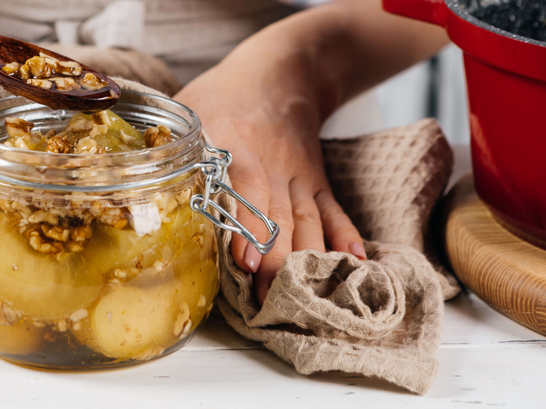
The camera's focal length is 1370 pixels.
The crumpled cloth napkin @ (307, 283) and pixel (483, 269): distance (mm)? 92
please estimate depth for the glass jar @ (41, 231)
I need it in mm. 512
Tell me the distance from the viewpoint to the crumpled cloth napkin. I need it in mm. 546
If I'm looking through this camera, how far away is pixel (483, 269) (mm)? 587
